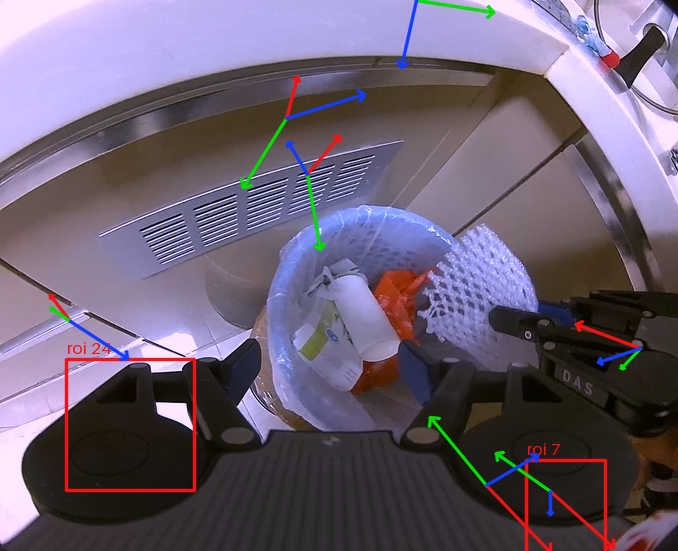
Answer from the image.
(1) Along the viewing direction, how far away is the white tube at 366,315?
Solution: About 33.0 cm.
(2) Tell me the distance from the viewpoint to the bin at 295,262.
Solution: About 28.6 cm.
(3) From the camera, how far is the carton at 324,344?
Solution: About 27.7 cm.
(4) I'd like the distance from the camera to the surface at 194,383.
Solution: Roughly 8.3 cm from the viewpoint.
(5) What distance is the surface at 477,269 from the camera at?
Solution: The camera is 20.1 cm from the surface at 477,269.
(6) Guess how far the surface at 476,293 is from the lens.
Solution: The depth is 20.3 cm.
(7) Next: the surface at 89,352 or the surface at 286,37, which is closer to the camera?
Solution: The surface at 286,37 is closer to the camera.
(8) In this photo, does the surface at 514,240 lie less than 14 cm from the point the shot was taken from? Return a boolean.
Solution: false
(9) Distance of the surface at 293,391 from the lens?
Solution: The depth is 24.6 cm.
